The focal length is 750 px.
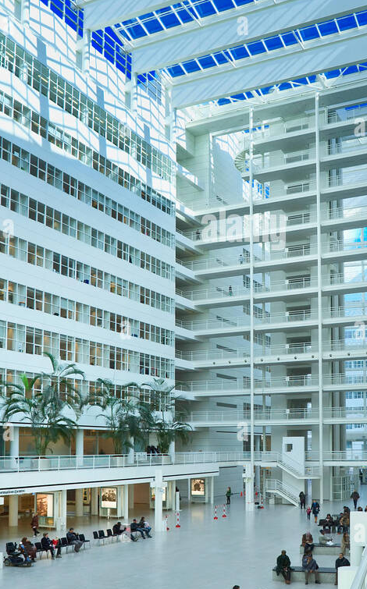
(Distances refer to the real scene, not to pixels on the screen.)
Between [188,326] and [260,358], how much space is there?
902 centimetres

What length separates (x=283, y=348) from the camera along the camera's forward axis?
191 ft

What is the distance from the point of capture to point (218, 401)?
65749mm

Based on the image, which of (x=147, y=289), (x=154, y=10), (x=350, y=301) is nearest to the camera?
(x=154, y=10)

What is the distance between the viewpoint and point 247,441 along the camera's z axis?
64.9 meters

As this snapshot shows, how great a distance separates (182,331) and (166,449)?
451 inches

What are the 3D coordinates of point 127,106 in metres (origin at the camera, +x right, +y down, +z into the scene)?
(-3.92, -13.30, 52.64)

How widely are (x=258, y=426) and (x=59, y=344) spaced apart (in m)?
22.4

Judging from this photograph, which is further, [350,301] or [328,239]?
[350,301]

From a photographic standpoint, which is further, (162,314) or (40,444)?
(162,314)

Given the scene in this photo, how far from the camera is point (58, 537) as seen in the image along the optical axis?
35411 mm

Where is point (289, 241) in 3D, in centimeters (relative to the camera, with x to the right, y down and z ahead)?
(865, -435, 6034)

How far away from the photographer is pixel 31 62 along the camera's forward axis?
137 feet

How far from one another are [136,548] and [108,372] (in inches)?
672

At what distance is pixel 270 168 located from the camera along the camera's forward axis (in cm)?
5894

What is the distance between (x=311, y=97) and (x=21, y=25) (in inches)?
956

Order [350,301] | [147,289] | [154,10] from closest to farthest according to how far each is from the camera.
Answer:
[154,10] < [147,289] < [350,301]

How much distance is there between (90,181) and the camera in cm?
4754

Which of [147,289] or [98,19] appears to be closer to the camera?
[98,19]

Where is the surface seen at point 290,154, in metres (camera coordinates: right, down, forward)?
(8.80, -11.48, 60.31)

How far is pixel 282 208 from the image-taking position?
197 ft

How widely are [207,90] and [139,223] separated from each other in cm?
1136

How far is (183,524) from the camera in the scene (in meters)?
41.7
